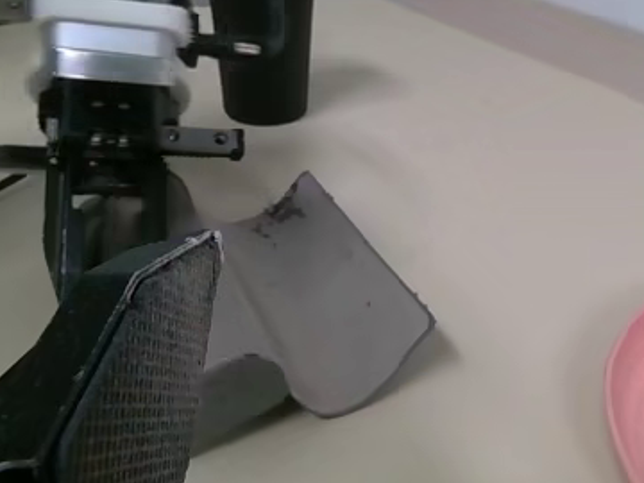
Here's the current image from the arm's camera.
Q1. how far away is the spot at <79, 210> from the camera in this shot
A rough figure will do.
A1. 0.30 m

Q2. Next: the spot at <131, 317> or the spot at <342, 390>, which is closer to the camera?
A2. the spot at <131, 317>

Q3. The spot at <179, 45> is how far from the camera? A rough figure will do.
A3. 0.30 m

Q4. I'd like the distance from the camera to the spot at <342, 174>. A rough figure will do.
A4. 0.42 m

Q5. Guess how far the spot at <356, 378> is from the lens. A rough figure will do.
A5. 0.27 m

